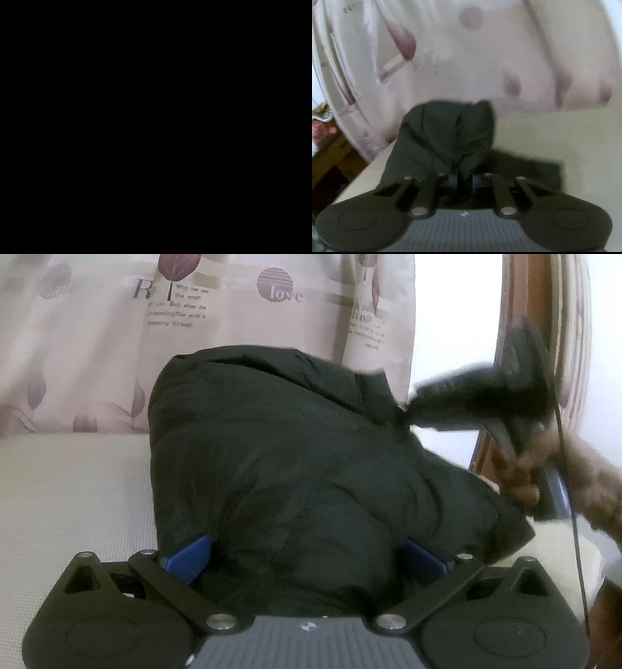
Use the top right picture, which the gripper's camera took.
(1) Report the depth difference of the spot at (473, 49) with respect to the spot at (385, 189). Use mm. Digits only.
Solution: 328
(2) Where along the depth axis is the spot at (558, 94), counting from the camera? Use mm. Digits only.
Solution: 366
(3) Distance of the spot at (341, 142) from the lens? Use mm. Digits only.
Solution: 828
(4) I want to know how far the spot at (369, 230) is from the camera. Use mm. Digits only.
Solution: 37
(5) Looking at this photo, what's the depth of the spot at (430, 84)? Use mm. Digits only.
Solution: 469
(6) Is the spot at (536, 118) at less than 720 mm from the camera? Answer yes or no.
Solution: yes
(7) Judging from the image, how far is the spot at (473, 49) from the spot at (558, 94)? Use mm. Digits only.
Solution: 276
